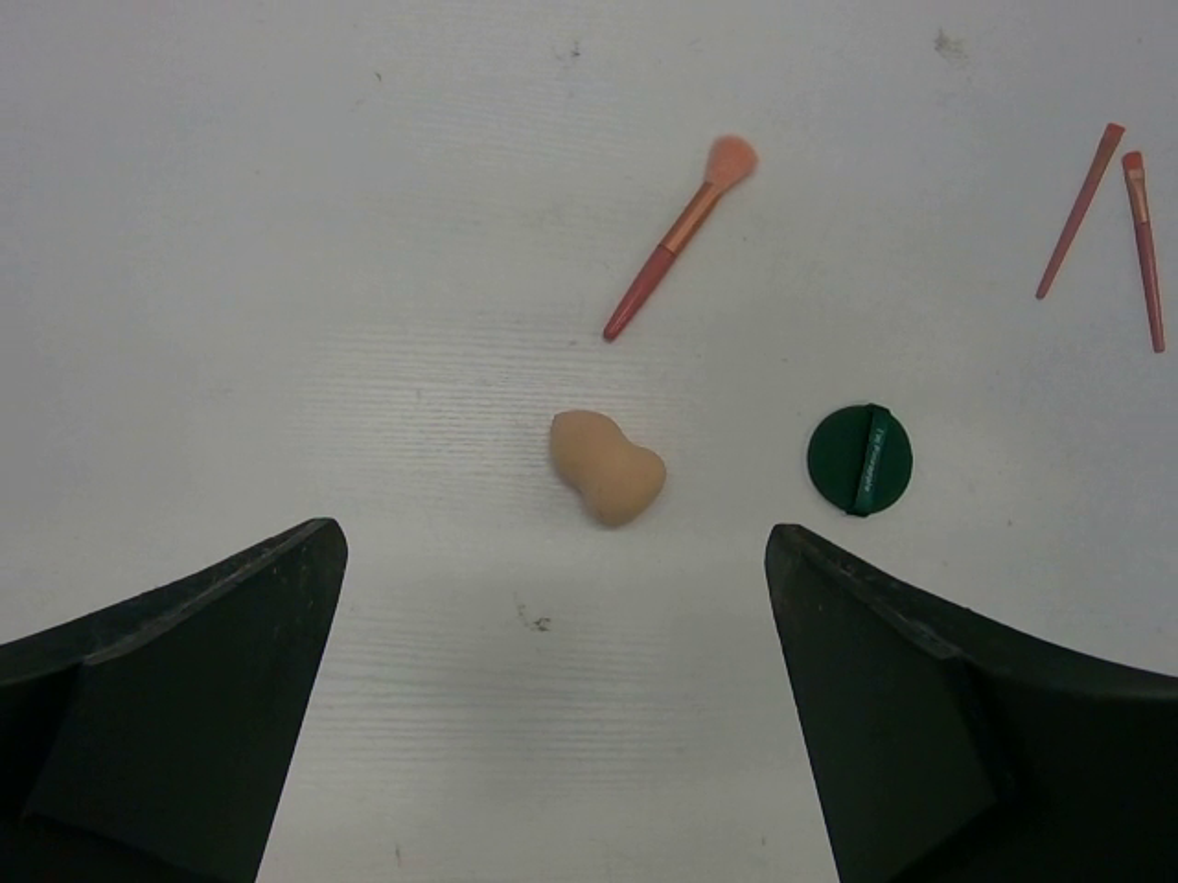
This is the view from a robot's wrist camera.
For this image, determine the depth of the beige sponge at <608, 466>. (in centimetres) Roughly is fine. around 30 cm
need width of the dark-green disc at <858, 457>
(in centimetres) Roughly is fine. around 5 cm
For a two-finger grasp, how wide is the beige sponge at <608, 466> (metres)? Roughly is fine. around 0.03 m
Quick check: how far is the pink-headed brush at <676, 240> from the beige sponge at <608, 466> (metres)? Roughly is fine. around 0.12 m
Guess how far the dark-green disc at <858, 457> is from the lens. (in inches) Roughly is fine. around 13 in
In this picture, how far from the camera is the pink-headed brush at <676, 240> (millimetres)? around 336 mm
